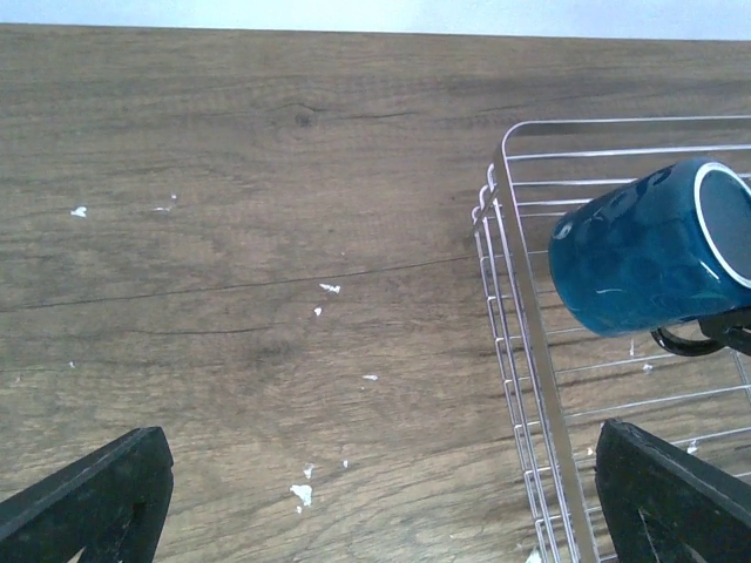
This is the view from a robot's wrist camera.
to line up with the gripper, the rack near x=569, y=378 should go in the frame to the left.
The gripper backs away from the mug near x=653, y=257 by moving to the left.
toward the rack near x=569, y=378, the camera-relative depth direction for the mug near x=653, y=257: farther
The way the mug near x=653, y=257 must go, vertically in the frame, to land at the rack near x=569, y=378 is down.
